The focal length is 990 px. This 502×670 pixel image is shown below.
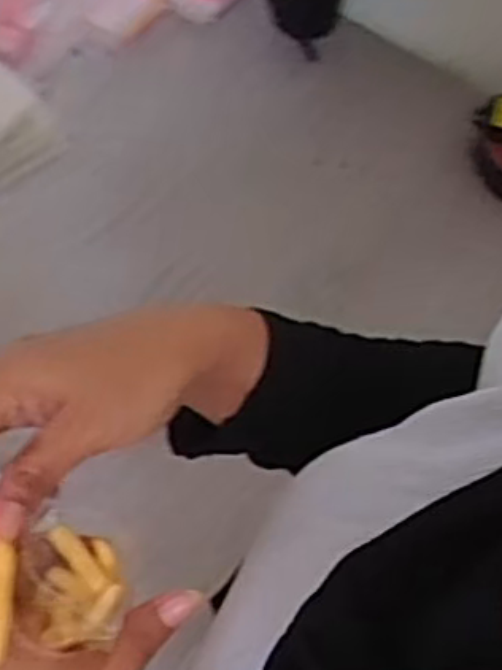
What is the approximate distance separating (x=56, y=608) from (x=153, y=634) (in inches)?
1.98

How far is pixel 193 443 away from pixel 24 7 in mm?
688

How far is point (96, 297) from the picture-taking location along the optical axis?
93.7 cm

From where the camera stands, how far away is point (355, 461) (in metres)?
0.40

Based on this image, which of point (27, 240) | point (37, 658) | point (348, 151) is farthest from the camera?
point (348, 151)

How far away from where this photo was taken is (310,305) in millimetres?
963

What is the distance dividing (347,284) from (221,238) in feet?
0.42

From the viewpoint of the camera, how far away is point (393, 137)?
1.05 metres

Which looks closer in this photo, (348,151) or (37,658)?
(37,658)

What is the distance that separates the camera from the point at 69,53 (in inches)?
41.06

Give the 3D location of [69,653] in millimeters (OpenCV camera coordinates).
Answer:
(-75, 132, 395)

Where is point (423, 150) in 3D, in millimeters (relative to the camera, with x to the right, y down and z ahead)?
(167, -179, 1039)

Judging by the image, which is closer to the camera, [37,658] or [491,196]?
[37,658]

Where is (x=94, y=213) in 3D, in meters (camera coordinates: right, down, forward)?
(-0.151, -0.115, 0.969)

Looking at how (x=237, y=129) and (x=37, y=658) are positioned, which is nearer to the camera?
(x=37, y=658)

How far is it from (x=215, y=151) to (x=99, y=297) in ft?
0.66

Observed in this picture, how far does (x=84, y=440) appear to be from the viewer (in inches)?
16.26

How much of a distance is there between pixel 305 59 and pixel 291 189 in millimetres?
153

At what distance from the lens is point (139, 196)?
0.99 metres

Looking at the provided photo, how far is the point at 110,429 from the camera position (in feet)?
1.37

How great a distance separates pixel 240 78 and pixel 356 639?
2.815ft

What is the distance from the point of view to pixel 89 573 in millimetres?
425

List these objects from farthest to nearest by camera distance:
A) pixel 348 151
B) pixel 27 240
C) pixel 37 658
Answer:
pixel 348 151 > pixel 27 240 > pixel 37 658
